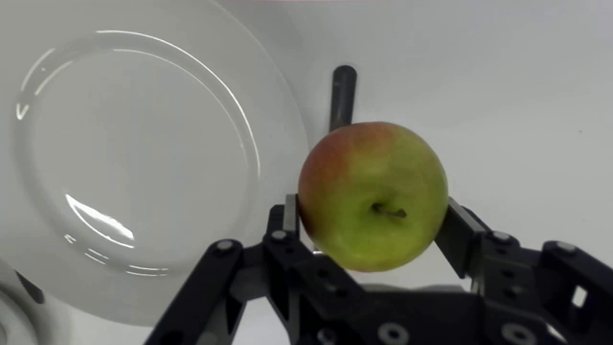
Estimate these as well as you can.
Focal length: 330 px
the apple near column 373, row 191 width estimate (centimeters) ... 6.5
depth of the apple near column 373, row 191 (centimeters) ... 13.4
